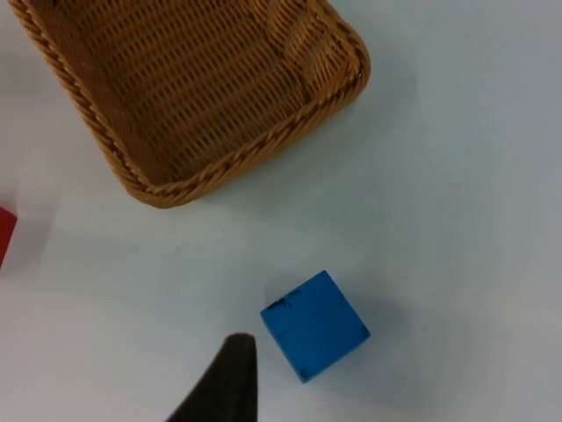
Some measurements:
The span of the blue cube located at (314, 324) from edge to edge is 49 millimeters.
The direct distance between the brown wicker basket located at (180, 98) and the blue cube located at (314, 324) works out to 212 millimeters.
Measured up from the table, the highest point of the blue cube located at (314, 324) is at 50 millimeters.
